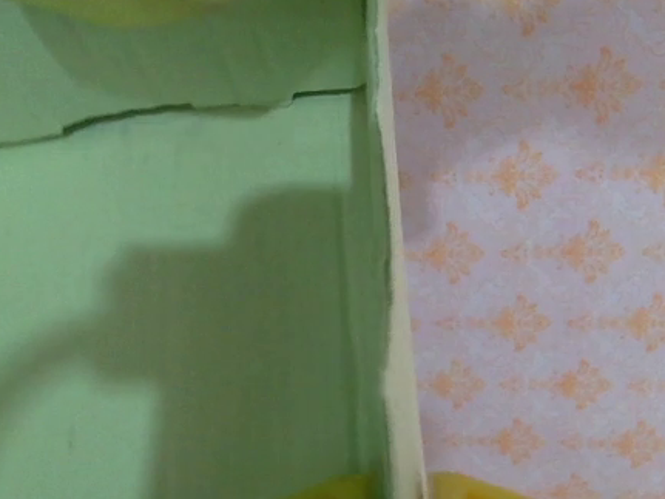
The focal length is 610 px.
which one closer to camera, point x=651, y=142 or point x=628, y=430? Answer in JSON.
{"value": "point x=651, y=142"}

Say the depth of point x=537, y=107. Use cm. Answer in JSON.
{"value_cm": 48.0}

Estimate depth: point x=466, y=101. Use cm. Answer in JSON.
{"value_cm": 49.0}

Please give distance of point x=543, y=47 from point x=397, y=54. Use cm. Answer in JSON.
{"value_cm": 11.6}

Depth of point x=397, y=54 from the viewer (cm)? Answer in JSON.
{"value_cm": 48.8}

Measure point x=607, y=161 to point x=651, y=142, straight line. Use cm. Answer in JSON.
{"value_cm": 3.8}

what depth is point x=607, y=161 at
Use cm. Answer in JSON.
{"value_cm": 48.4}

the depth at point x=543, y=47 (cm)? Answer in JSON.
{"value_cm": 46.3}

